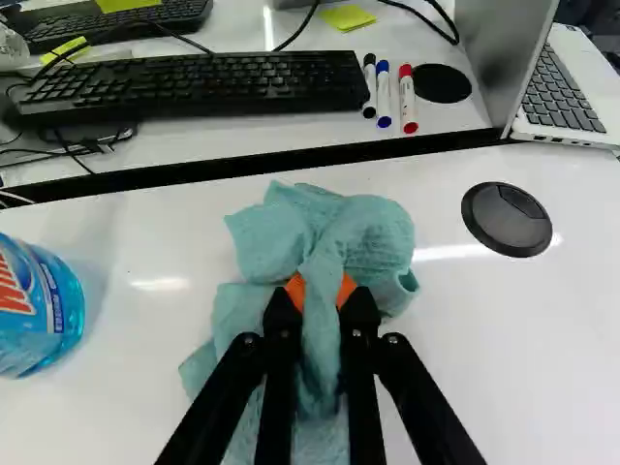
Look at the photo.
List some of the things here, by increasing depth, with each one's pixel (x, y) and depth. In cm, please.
1. red marker: [409, 124], 27.1 cm
2. blue marker: [384, 110], 27.7 cm
3. black keyboard: [258, 82], 27.9 cm
4. black marker: [369, 111], 28.6 cm
5. black keyboard: [552, 97], 29.5 cm
6. silver laptop: [541, 79], 30.9 cm
7. yellow sticky note: [345, 18], 39.4 cm

